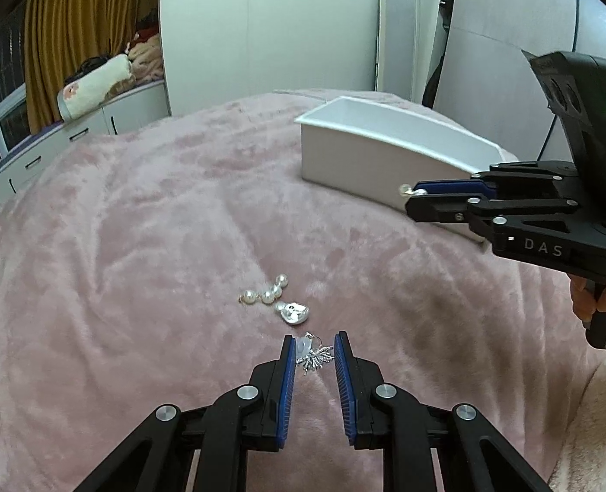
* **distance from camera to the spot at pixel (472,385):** 7.0 inches
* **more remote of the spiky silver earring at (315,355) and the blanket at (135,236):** the blanket
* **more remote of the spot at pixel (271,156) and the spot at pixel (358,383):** the spot at pixel (271,156)
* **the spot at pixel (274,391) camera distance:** 3.0 inches
